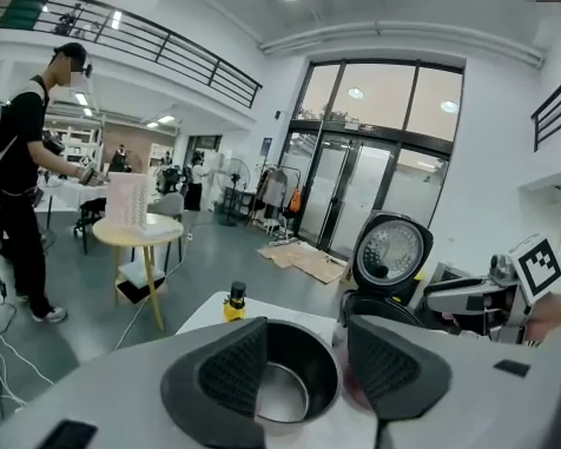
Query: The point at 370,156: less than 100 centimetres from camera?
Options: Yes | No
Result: No
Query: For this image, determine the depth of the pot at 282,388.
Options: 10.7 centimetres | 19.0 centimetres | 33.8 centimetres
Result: 33.8 centimetres
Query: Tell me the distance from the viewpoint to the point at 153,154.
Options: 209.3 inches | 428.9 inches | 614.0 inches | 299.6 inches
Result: 209.3 inches
